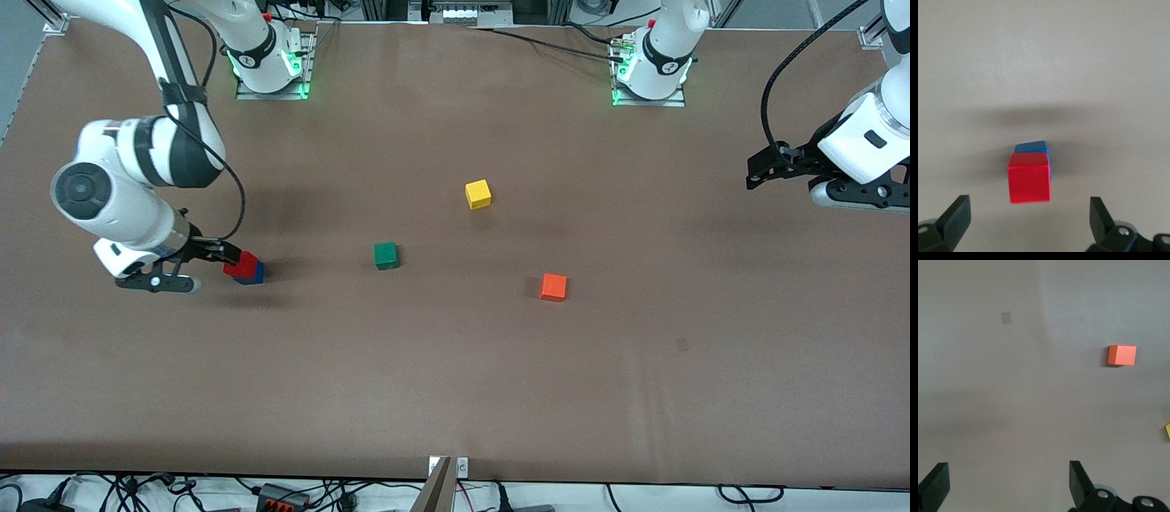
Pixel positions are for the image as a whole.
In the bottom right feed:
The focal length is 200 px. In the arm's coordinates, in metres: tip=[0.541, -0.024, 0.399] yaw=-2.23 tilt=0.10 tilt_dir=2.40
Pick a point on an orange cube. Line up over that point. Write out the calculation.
Orange cube: pixel (1121, 355)
Where the gripper would land: (1020, 383)
Offset right in the picture ~ 0.252 m
Offset up in the picture ~ 0.074 m
Picture right, in the arm's axes = (cos(yaw), sin(yaw)) = (cos(-2.23), sin(-2.23)) = (-0.612, -0.790)
Picture up, in the arm's axes = (-sin(yaw), cos(yaw)) = (0.790, -0.612)
Move = offset right * picture right + offset up * picture up = 0.252 * (-0.612, -0.790) + 0.074 * (0.790, -0.612) = (-0.096, -0.244) m
New position = tip + move = (0.541, -0.024) + (-0.096, -0.244) = (0.445, -0.268) m
Distance to move = sqrt((-0.096)**2 + (-0.244)**2) = 0.262 m
Already lined up (within 0.02 m)? 0.262 >= 0.02, so no
